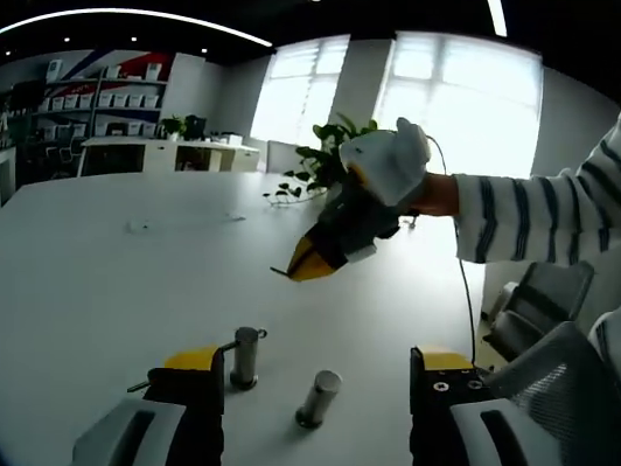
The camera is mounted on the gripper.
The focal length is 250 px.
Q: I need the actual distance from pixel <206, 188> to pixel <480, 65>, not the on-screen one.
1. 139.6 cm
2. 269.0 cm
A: 2. 269.0 cm
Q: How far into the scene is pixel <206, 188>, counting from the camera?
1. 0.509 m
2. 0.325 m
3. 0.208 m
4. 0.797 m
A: 4. 0.797 m
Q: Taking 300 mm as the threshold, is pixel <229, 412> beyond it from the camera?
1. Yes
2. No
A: 2. No
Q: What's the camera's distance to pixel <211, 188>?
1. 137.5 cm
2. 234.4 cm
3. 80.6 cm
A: 3. 80.6 cm
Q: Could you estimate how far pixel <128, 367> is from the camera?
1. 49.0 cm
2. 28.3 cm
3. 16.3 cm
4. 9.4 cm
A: 3. 16.3 cm
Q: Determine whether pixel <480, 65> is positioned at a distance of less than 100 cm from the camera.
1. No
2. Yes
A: 1. No
